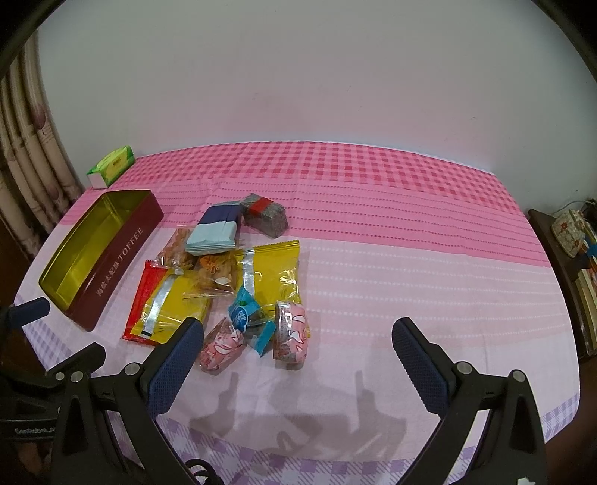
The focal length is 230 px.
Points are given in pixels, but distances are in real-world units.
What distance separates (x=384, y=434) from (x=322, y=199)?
0.997 feet

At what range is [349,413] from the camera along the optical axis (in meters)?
0.155

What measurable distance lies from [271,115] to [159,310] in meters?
0.446

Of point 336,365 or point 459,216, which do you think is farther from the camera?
point 459,216

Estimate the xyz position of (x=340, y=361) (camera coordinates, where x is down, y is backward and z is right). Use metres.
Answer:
(0.096, -0.187, 0.039)

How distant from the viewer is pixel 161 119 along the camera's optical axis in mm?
459

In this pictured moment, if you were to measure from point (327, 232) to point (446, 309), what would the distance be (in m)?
0.172

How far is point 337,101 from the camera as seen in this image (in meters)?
0.395

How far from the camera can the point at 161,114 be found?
447 mm

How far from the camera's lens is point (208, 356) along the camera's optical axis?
16.6 cm

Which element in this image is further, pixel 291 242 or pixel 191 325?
pixel 291 242

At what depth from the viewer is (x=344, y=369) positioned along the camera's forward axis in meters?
0.182

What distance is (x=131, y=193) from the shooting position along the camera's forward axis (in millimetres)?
321

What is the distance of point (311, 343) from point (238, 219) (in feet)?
0.597

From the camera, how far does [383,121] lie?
0.406 metres

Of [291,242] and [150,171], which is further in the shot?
[150,171]

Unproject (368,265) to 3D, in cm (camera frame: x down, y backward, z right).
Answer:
(1.4, -25.3, 8.1)

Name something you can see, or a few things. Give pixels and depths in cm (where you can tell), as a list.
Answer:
- blue candy (243, 313): 18.9 cm
- empty maroon toffee tin (93, 254)
- pink checked tablecloth (373, 187): 34.8 cm
- red band (261, 206)
- patterned box (569, 231)
